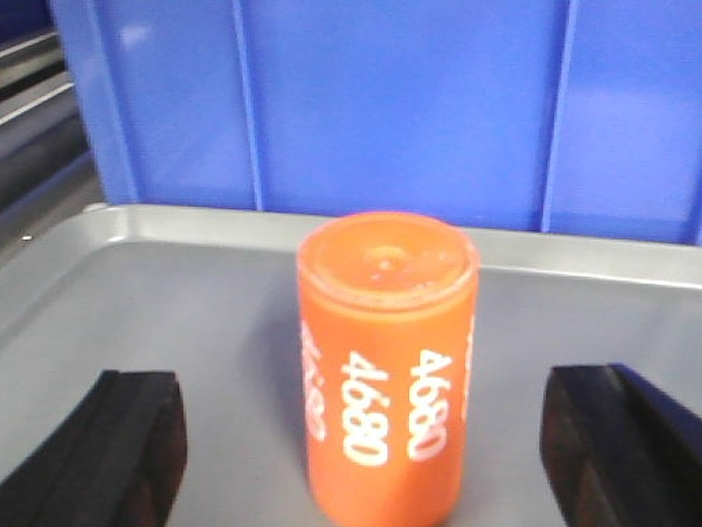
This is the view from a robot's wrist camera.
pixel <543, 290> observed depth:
0.303 m.
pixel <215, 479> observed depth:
0.217 m.
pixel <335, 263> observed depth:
0.172 m.
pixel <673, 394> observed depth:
0.248 m.
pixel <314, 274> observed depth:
0.169 m.
